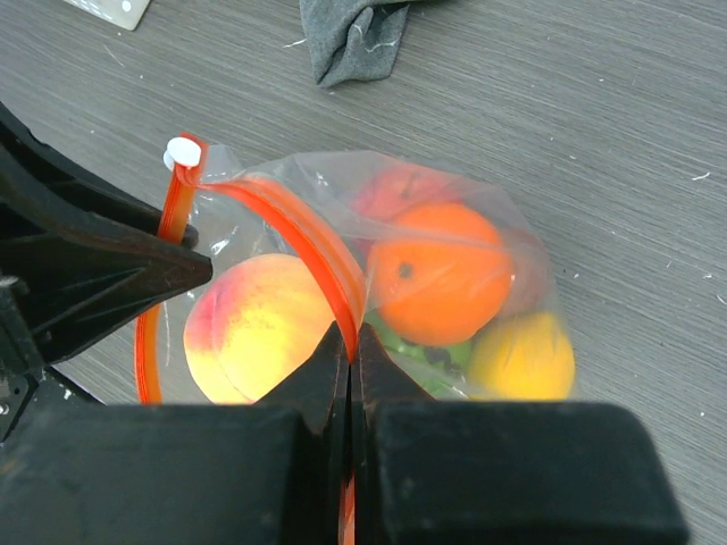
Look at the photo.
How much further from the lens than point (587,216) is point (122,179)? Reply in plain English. Estimated 9.1 centimeters.
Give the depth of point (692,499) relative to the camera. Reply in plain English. Approximately 30.2 centimeters.
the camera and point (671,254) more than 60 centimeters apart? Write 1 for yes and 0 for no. 0
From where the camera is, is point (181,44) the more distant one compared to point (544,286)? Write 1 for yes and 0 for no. 1
